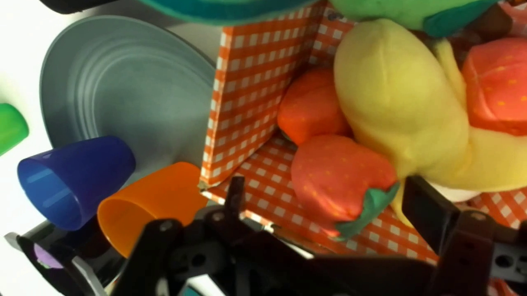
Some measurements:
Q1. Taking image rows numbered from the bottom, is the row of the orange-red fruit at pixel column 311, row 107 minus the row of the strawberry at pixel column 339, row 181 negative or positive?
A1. positive

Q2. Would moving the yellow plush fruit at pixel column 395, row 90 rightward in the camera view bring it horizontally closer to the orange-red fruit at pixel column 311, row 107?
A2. no

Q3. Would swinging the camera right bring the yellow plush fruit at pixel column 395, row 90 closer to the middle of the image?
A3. yes

